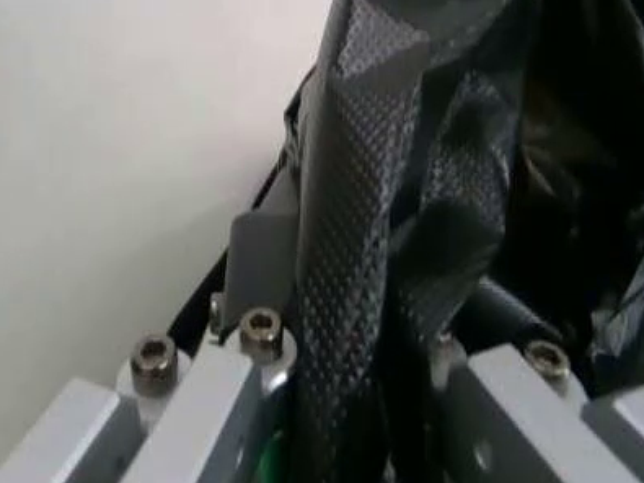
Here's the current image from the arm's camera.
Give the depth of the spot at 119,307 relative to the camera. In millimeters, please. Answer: 444
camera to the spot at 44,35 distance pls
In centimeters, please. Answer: 34.8
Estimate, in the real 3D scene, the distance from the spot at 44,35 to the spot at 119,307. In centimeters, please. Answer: 18.1
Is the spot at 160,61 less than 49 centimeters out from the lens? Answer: Yes
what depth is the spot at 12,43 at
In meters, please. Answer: 0.343
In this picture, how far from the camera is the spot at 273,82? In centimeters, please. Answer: 41.3
